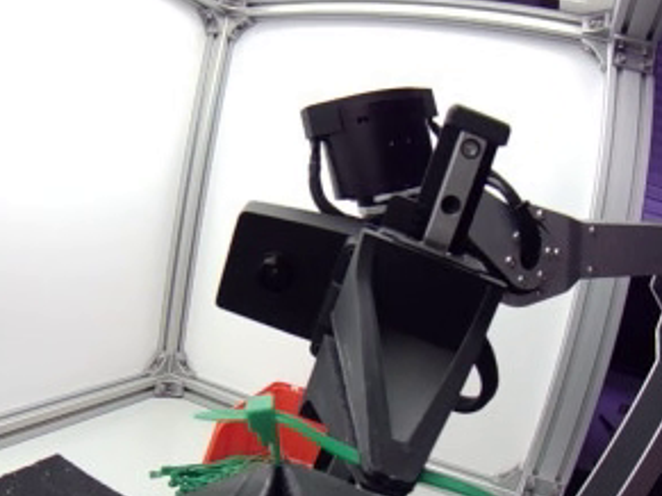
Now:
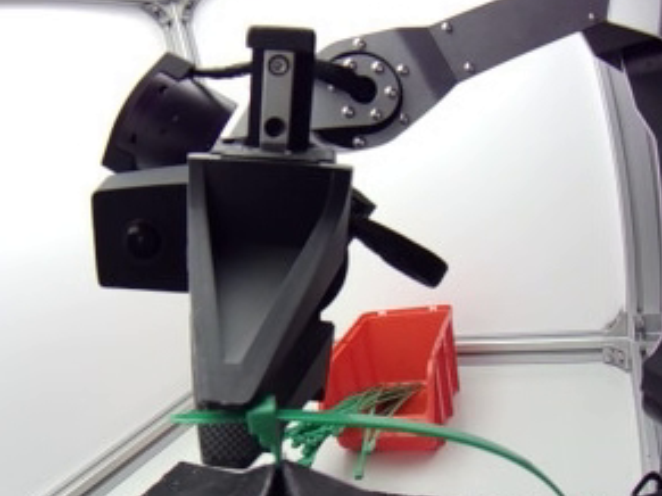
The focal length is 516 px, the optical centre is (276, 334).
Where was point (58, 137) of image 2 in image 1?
[68, 99]
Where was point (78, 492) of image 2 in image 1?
out of view
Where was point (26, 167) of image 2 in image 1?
[27, 115]
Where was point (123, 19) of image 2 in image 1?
[180, 15]
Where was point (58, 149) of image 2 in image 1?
[63, 110]
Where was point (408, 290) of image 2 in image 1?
hidden
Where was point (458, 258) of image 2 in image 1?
hidden
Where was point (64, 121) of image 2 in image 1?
[80, 87]
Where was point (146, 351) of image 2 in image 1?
[63, 335]
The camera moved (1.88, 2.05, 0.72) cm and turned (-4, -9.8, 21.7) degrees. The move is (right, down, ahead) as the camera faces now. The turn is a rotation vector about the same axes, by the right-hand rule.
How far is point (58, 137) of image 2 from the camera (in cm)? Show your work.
Match in image 1: (68, 99)
Lens distortion: too large to triangulate
Depth ≈ 69.5 cm
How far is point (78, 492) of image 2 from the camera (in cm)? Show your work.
Match in image 1: out of view, so can't triangulate
Depth ≈ 66.4 cm
